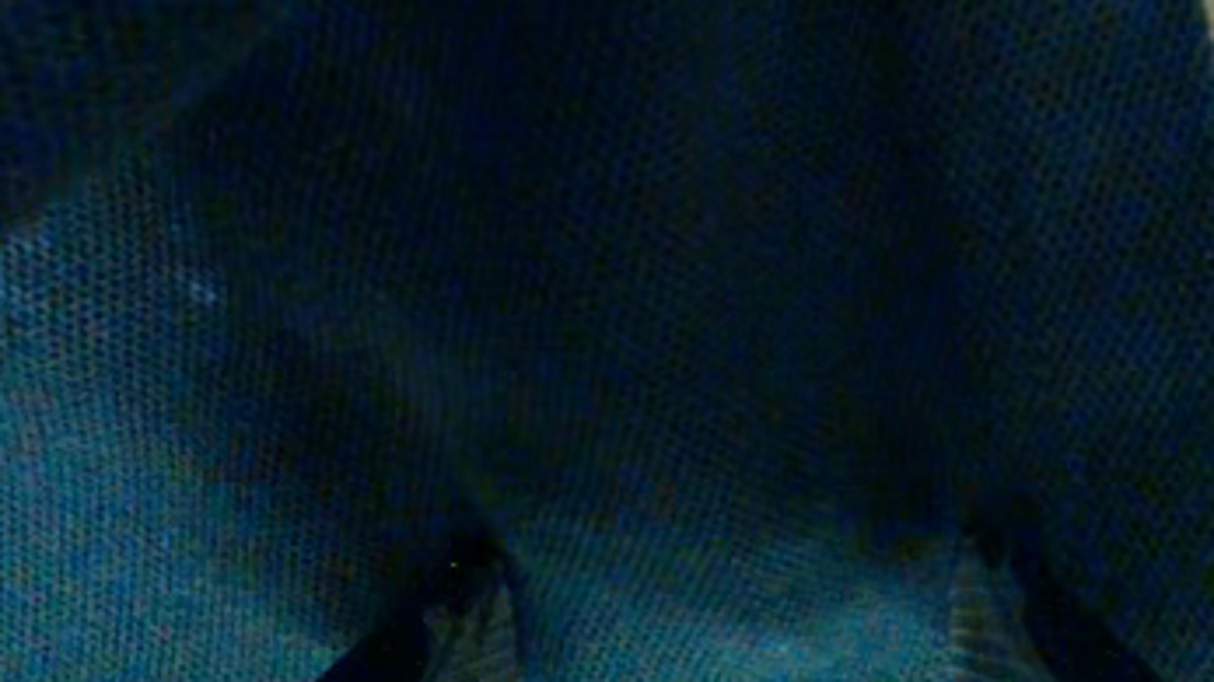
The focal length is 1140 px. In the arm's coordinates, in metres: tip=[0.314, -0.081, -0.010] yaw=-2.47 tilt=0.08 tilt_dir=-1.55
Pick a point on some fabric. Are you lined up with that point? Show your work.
Fabric: pixel (418, 92)
Where the gripper would land: (718, 628)
Gap right in the image ≈ -0.021 m
Gap up in the image ≈ 0.046 m
Image right, in the arm's axes = (cos(yaw), sin(yaw)) = (cos(-2.47), sin(-2.47)) = (-0.783, -0.622)
Image up, in the arm's axes = (-sin(yaw), cos(yaw)) = (0.622, -0.783)
Move = gap right × image right + gap up × image up = -0.021 × (-0.783, -0.622) + 0.046 × (0.622, -0.783) = (0.045, -0.023) m
Target = tip + move = (0.314, -0.081) + (0.045, -0.023) = (0.359, -0.104) m
Length of the move = √(0.045² + (-0.023)²) = 0.051 m
Lined up (within 0.02 m)? 0.051 ≥ 0.02, so no
